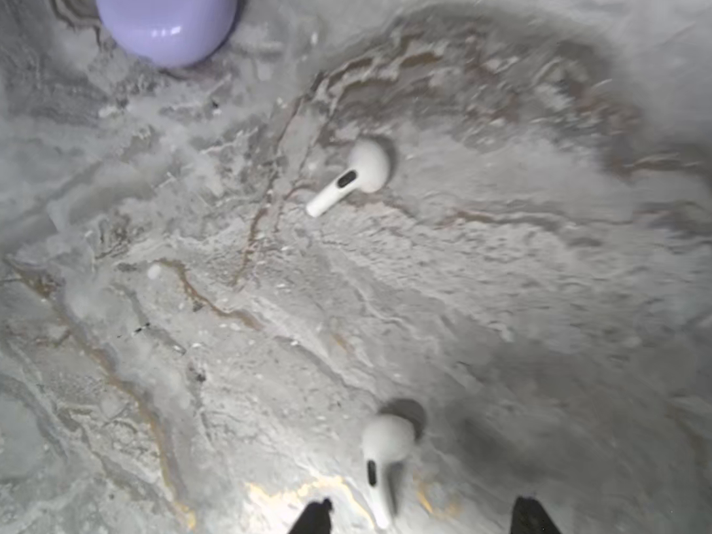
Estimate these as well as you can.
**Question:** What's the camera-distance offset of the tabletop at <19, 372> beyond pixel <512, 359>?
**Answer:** 4.4 cm

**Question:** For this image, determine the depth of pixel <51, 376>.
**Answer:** 17.8 cm

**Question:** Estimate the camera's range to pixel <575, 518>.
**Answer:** 12.6 cm

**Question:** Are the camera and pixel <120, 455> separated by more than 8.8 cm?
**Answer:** yep

